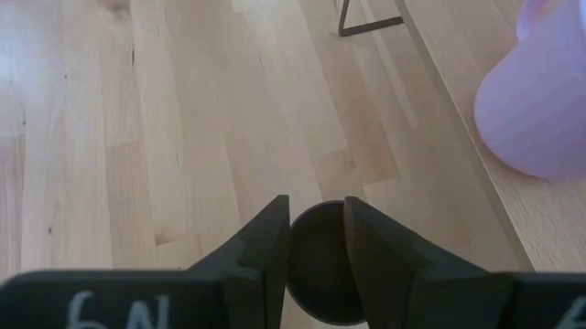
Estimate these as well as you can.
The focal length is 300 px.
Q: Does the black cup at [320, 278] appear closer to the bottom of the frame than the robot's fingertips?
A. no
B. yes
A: B
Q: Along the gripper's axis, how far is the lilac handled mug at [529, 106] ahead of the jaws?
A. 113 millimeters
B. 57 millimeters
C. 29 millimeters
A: B
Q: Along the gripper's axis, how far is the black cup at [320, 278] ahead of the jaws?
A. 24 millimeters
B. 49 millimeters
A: B
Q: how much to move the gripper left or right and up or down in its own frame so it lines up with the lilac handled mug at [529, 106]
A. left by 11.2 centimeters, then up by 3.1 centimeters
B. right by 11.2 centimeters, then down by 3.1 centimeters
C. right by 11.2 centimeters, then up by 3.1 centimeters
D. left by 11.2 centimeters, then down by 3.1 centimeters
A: C
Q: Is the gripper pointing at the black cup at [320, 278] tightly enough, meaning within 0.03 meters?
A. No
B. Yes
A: A
